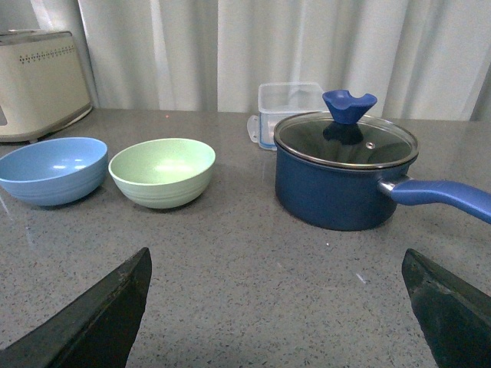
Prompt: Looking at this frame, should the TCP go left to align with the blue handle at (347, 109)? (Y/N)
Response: N

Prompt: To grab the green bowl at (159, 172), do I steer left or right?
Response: left

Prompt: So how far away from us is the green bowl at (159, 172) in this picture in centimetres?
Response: 44

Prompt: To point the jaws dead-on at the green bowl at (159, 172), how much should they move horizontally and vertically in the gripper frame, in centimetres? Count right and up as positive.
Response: -13, -13

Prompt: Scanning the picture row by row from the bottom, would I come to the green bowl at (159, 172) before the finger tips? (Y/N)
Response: N

